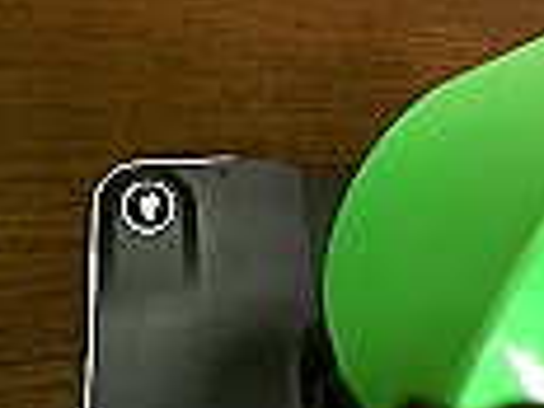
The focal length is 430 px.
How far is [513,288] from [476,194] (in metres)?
0.022

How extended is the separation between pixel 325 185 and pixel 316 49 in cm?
40.7

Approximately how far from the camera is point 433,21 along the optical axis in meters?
0.933

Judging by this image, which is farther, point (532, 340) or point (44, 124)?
point (44, 124)

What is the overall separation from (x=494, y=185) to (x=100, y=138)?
2.354 ft

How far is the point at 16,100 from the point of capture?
27.36 inches

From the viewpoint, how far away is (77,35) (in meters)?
0.740

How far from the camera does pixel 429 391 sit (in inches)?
3.32

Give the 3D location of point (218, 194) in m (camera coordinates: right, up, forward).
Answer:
(-0.060, 0.010, 0.472)

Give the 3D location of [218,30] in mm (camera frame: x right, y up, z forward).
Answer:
(-101, 327, 808)

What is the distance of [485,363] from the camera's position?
16.1 centimetres

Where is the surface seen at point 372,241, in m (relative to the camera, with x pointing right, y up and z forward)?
(0.027, -0.010, 0.112)

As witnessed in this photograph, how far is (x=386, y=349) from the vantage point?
0.099 metres

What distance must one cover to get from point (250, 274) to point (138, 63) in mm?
491

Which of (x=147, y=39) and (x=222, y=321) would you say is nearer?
(x=222, y=321)

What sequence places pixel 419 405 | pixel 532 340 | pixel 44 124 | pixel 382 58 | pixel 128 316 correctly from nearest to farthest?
pixel 419 405 → pixel 532 340 → pixel 128 316 → pixel 44 124 → pixel 382 58

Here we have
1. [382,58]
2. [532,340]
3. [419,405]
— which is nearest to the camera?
[419,405]

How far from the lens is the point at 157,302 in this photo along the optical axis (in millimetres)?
424

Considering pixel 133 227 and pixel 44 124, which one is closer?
pixel 133 227

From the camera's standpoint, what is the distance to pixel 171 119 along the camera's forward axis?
0.751 meters

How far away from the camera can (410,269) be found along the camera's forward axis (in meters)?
0.097

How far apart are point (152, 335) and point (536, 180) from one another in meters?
0.399

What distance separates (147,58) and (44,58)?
16.6 centimetres
